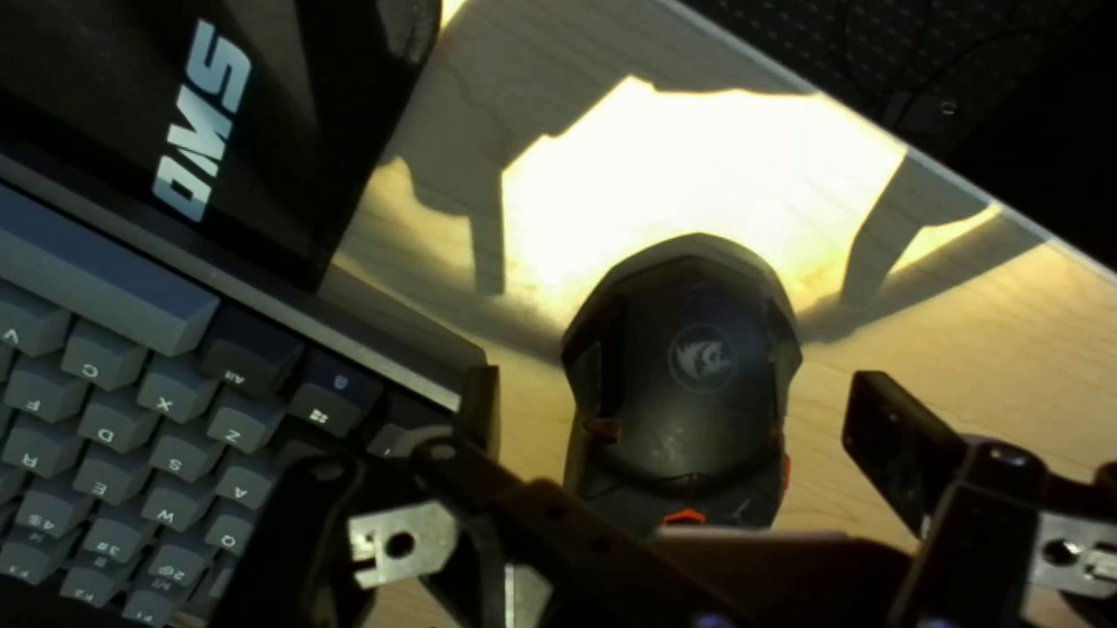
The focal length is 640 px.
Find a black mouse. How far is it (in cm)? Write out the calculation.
Position in the image: (698, 349)
Endpoints: (571, 386), (788, 382)
Apparent size = sqrt((788 - 571)^2 + (386 - 382)^2) = 217 px
Physical size: about 5.9 cm
Distance = focal length * physical size / apparent size = 640 * 5.9 / 217 = 17.4 cm
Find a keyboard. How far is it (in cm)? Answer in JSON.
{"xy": [130, 419], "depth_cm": 17.3}
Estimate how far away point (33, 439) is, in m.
0.174
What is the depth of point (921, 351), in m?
0.200
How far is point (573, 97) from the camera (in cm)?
16.2
